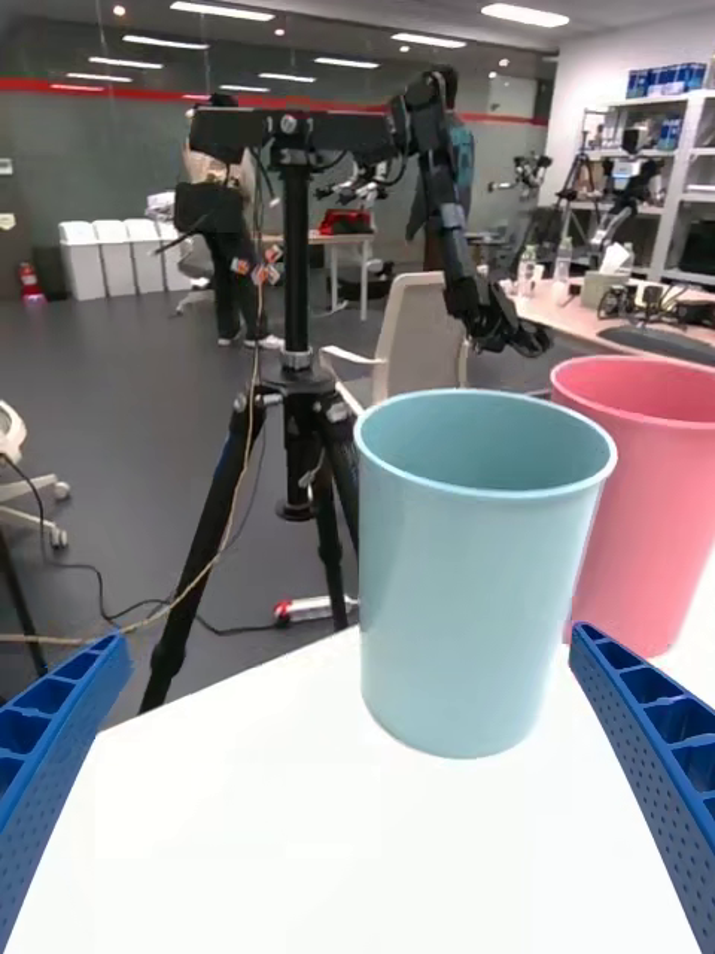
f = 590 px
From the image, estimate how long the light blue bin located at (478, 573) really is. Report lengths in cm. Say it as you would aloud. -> Twenty-seven centimetres
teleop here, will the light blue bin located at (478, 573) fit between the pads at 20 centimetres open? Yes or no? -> Yes
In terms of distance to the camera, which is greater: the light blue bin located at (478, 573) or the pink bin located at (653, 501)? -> The pink bin
